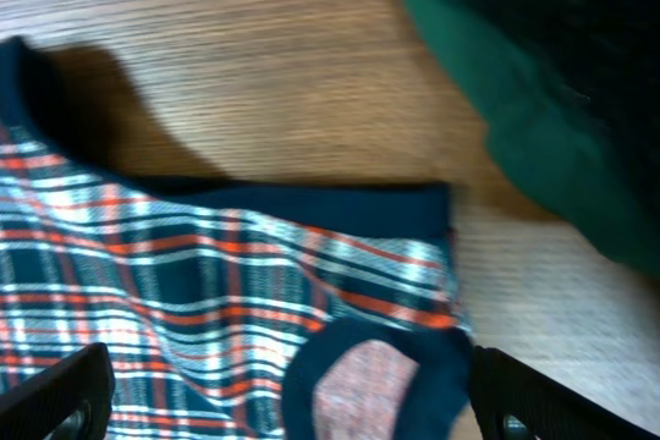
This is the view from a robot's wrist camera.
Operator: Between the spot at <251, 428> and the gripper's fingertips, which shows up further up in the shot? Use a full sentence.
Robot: In the shot, the gripper's fingertips appear further up.
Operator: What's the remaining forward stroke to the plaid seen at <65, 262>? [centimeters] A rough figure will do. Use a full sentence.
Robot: Along the gripper's pointing direction, the plaid seen at <65, 262> lies ahead of the fingertips by 9 cm.
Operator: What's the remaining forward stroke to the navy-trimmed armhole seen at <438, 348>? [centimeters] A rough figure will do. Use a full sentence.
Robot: Along the gripper's pointing direction, the navy-trimmed armhole seen at <438, 348> lies ahead of the fingertips by 6 cm.
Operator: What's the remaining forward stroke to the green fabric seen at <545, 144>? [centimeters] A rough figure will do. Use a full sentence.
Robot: Along the gripper's pointing direction, the green fabric seen at <545, 144> lies ahead of the fingertips by 7 cm.
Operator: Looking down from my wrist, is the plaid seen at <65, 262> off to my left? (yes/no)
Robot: Yes.
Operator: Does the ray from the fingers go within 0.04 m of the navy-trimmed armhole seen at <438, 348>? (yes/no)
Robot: No.
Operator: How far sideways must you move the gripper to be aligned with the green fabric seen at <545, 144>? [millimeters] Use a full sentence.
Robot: To line the gripper up with the green fabric seen at <545, 144>, it needs to move 87 mm right.
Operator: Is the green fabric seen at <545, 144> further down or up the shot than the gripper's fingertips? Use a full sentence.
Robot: In the shot, the green fabric seen at <545, 144> appears further up.
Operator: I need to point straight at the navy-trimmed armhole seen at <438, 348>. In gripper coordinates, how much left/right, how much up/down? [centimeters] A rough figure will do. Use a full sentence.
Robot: Aligning the claw with the navy-trimmed armhole seen at <438, 348> in gripper coordinates takes 6 cm right and 5 cm down.
